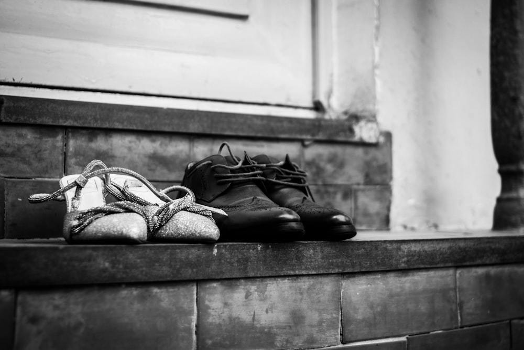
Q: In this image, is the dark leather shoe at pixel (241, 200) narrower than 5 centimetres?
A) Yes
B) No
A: B) No
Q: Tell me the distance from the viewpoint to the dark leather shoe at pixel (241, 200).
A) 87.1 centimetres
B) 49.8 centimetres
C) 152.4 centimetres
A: A) 87.1 centimetres
